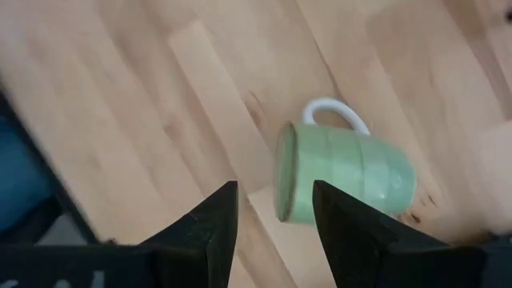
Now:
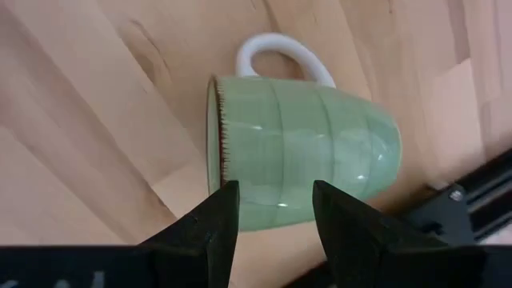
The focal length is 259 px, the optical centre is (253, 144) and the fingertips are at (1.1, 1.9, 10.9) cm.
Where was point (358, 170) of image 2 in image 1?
[379, 192]
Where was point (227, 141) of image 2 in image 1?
[299, 161]
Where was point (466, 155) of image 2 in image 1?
out of view
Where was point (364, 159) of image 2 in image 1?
[384, 185]
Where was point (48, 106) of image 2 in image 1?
[200, 138]
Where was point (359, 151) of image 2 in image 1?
[381, 179]
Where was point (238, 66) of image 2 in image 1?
[303, 117]
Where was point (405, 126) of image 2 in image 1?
[457, 176]
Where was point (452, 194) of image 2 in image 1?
[509, 238]
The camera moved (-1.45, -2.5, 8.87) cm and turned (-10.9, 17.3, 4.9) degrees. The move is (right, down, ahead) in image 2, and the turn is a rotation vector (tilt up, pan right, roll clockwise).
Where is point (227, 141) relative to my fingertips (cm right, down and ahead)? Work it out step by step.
In image 1: (299, 161)
Lens distortion: small
Corrected for the turn = (299, 161) rotated by (10.9, -17.3, -4.9) degrees = (219, 111)
Parallax in y = 111 - 141 = -30 px
Pixels from centre = 111 - 144 = -33 px
Depth = (focal length * move down - pixels from centre * move ahead) / parallax = (259 * (-2.5) - (-33) * 8.87) / (-30) = (-647.5 - (-292.71)) / (-30) = -354.79 / (-30) = 11.8 cm
Right of the camera = (x - centre x) * depth / focal length = (227 - 253) * 11.8 / 259 = -1.2 cm
Down from the camera = (y - centre y) * depth / focal length = (141 - 144) * 11.8 / 259 = -0.1 cm
From the fingertips = (right, down, depth) - fingertips = (-1.2, -0.1, 11.8) - (1.1, 1.9, 10.9) = (-2.3, -2.0, 0.9) cm
Between the fingers? no
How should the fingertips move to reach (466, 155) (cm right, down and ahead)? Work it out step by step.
In image 1: out of view, so can't triangulate
Depth ≈ 26.1 cm
Right of the camera ≈ 21.8 cm
Down from the camera ≈ 1.1 cm
From the fingertips = (right, down, depth) - fingertips = (21.8, 1.1, 26.1) - (1.1, 1.9, 10.9) = (20.7, -0.8, 15.2) cm
Between the fingers? no
